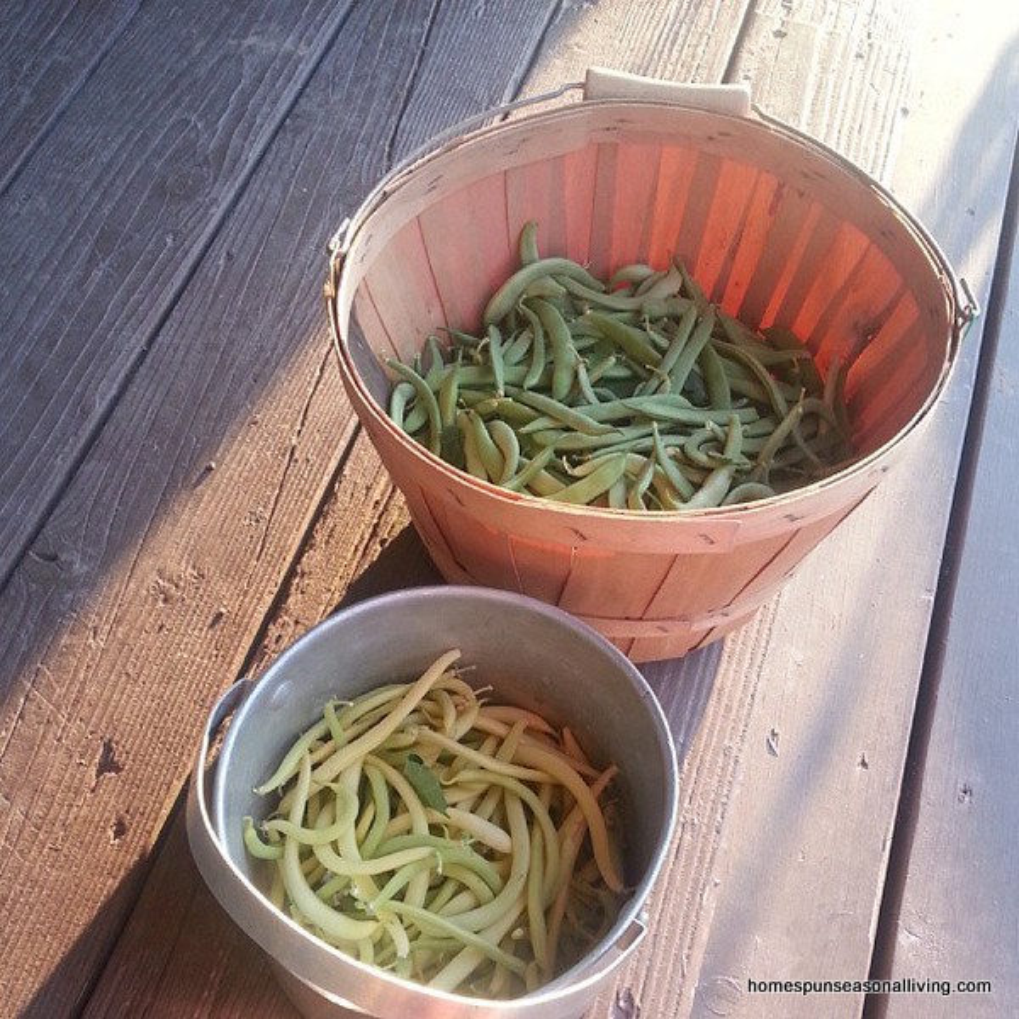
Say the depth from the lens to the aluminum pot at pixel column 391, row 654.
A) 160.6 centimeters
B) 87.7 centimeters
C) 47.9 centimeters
B

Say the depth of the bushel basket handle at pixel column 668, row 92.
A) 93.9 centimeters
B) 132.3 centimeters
A

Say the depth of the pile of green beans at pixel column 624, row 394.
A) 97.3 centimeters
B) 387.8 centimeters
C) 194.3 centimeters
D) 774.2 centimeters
A

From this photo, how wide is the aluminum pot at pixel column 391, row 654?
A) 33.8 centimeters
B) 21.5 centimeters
B

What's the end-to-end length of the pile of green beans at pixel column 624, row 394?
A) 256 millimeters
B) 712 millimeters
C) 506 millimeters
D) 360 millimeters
A

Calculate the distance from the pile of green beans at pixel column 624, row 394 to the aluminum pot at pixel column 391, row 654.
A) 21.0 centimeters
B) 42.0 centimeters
A

